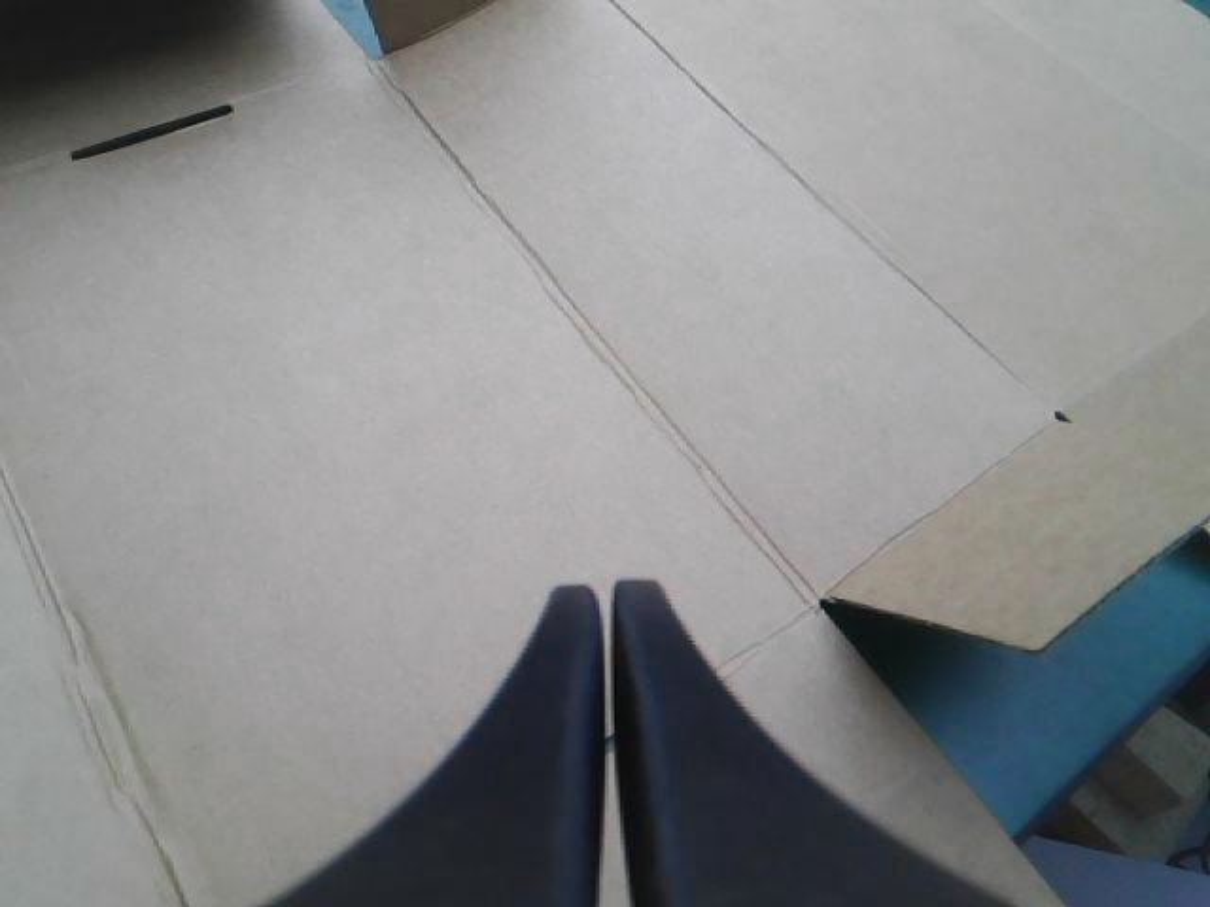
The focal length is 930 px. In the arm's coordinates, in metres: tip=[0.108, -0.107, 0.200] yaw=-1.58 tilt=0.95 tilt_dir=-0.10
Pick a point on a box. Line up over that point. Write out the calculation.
Box: at (379, 416)
Where the gripper would land: (537, 848)
Gap right in the picture ≈ -0.056 m
Gap up in the picture ≈ 0.134 m
Picture right, in the arm's axes = (cos(yaw), sin(yaw)) = (cos(-1.58), sin(-1.58)) = (-0.009, -1.000)
Picture up, in the arm's axes = (-sin(yaw), cos(yaw)) = (1.000, -0.009)
Move = gap right * picture right + gap up * picture up = -0.056 * (-0.009, -1.000) + 0.134 * (1.000, -0.009) = (0.135, 0.055) m
New position = tip + move = (0.108, -0.107) + (0.135, 0.055) = (0.243, -0.052) m
Distance to move = sqrt(0.135^2 + 0.055^2) = 0.146 m
Lined up before moving (within 0.02 m)? 0.146 >= 0.02, so no
